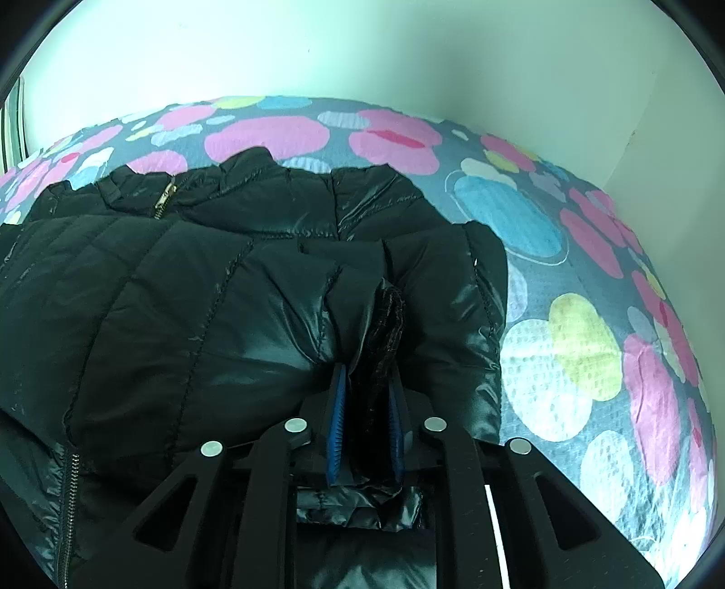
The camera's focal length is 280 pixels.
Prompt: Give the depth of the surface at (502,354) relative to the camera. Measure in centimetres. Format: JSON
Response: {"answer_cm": 15.8}

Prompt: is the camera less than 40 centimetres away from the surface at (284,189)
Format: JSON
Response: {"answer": true}

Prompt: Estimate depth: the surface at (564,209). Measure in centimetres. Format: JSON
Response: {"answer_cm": 33.8}

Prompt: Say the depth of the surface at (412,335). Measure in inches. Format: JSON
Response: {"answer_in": 4.4}

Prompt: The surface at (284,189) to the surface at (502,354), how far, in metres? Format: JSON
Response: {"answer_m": 0.175}

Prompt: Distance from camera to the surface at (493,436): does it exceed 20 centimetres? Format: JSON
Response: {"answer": false}

